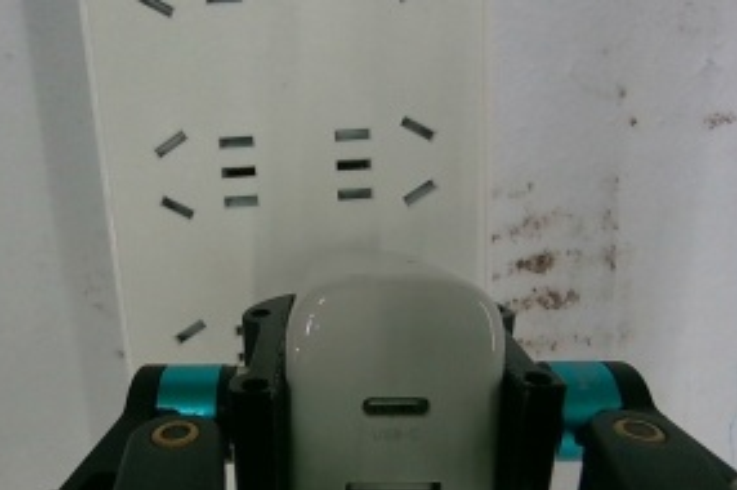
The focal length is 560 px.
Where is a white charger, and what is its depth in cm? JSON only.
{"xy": [395, 328], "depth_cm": 7.8}
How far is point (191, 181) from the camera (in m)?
0.123
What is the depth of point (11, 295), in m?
0.157
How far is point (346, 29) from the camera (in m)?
0.117
